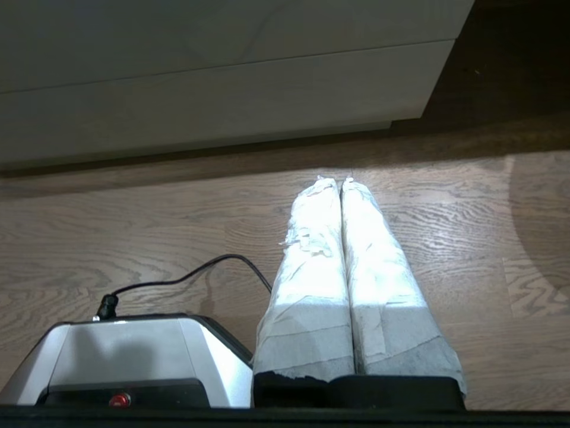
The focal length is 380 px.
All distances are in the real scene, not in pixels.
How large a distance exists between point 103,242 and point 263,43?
635 millimetres

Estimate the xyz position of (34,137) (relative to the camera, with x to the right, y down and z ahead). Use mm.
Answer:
(-504, -154, 791)

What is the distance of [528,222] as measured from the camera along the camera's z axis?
2.653 ft

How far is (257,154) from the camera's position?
93.3 cm

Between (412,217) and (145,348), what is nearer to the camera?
(145,348)

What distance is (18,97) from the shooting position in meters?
0.646

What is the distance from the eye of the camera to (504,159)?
84.8 cm

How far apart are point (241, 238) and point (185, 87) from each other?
369mm

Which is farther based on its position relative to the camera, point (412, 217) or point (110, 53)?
point (412, 217)

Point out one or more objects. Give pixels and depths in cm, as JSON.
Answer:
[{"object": "cabinet", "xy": [160, 36], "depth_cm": 52.3}]

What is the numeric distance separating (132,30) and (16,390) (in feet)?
1.866

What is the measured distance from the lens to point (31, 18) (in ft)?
1.584

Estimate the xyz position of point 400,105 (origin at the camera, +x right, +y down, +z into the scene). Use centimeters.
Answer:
(22.8, -21.4, 74.3)

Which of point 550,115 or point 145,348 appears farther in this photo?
point 550,115

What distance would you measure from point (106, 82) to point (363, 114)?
46.7 cm

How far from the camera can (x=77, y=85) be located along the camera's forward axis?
0.624 metres

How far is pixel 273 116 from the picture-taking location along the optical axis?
760 millimetres

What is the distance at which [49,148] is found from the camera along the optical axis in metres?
0.845
